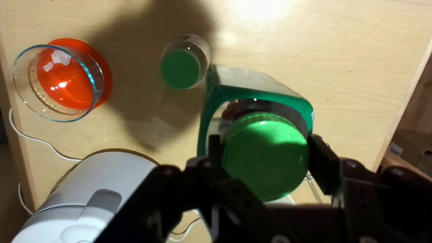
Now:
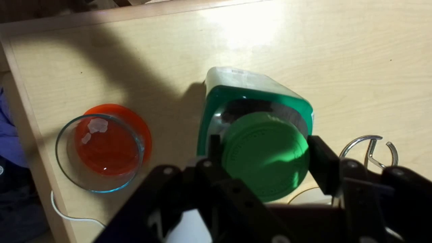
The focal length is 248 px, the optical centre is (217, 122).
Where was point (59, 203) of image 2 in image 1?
[16, 119]
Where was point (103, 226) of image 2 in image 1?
[54, 150]
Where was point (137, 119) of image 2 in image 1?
[100, 61]
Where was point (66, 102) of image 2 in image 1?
[33, 26]
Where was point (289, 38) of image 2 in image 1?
[263, 24]
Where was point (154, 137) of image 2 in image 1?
[115, 83]
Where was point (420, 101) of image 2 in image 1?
[365, 115]
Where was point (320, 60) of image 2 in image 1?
[286, 53]
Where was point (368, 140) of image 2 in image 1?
hidden
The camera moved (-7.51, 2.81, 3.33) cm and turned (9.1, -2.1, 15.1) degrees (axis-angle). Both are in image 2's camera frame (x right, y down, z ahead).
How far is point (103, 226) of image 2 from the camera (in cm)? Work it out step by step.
Same point in image 1: (54, 150)
Lens distortion: small
Without the rotation = (54, 150) rotated by (-9.1, 2.1, -15.1) degrees = (78, 231)
Shift in x = 78 - 103 = -25 px
Pixels from centre = 78 - 217 = -139 px
Depth = (focal length × move right - pixels from centre × move ahead) / shift = (248 × (-7.51) - (-139) × 3.33) / (-25) = (-1862.48 - (-462.87)) / (-25) = -1399.61 / (-25) = 56.0 cm
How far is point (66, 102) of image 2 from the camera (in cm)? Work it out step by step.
Same point in image 1: (33, 26)
Lens distortion: small
Without the rotation = (33, 26) rotated by (-9.1, 2.1, -15.1) degrees = (40, 117)
Shift in x = 40 - 66 = -26 px
Pixels from centre = 40 - 217 = -177 px
Depth = (focal length × move right - pixels from centre × move ahead) / shift = (248 × (-7.51) - (-177) × 3.33) / (-26) = (-1862.48 - (-589.41)) / (-26) = -1273.07 / (-26) = 49.0 cm
